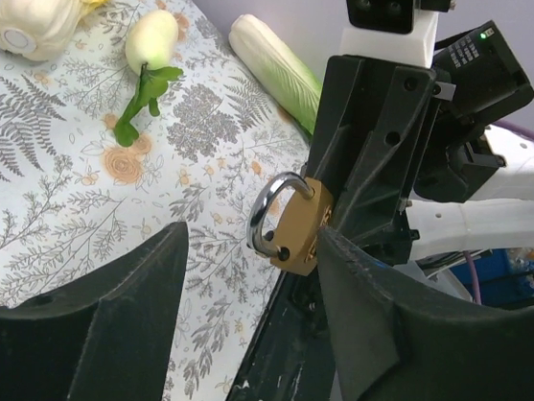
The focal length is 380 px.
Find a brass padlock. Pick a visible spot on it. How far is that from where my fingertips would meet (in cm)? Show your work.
Where the fingertips would meet: pixel (250, 232), depth ≈ 14.9 cm
Brass padlock: pixel (290, 249), depth ≈ 18.5 cm
Forward = object depth − fingertip depth = 18.5 − 14.9 = 3.6 cm
Right of the fingertips ≈ 1.9 cm
Down from the fingertips ≈ 1.3 cm
Distance = √(forward² + right² + down²) = √(3.6² + 1.9² + 1.3²) = 4.3 cm
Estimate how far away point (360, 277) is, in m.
0.09
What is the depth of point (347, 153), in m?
0.24
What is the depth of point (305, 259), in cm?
19.0
